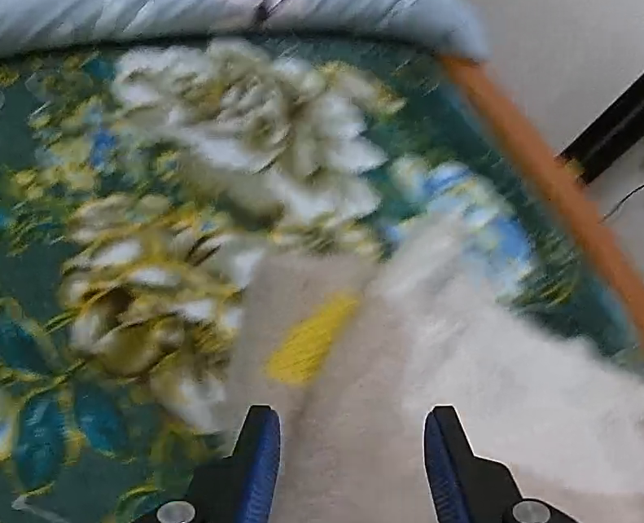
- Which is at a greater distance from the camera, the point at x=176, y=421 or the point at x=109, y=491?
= point at x=176, y=421
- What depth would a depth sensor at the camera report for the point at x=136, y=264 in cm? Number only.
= 33.9
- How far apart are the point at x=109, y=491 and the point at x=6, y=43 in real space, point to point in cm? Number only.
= 39.2
